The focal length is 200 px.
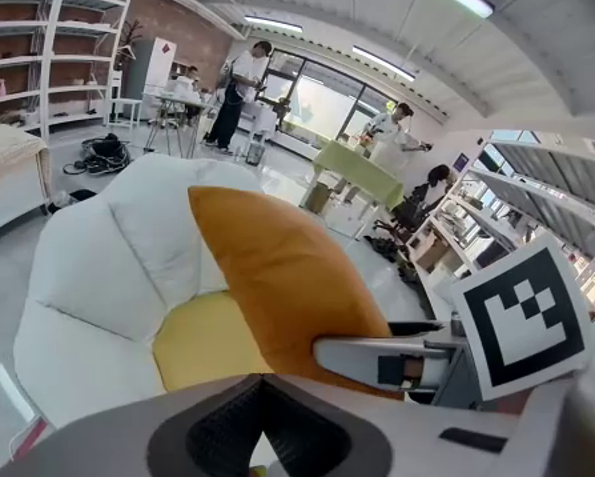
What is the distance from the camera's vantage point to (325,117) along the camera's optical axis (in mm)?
5368

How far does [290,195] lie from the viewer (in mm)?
2531

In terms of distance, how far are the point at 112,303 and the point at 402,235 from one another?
3504 millimetres

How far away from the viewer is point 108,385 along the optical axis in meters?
0.188

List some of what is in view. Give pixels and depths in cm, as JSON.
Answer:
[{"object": "pillow", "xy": [286, 271], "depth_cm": 17.9}]

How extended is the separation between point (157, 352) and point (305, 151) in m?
5.881

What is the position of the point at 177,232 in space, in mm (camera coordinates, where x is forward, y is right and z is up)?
(442, -291, 23)

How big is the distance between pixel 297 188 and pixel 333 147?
1053 millimetres

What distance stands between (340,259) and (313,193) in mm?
2141

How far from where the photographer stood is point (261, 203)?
0.691 ft

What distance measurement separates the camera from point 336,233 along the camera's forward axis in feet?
7.204

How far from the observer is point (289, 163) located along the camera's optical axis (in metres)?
4.203

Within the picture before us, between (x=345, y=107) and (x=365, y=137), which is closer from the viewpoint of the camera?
(x=365, y=137)

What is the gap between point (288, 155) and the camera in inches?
196.73

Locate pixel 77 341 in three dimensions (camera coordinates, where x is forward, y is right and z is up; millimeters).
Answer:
(184, -364, -158)

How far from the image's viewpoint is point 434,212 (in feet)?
8.224

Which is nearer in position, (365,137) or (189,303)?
(189,303)

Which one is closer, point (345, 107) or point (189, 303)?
point (189, 303)
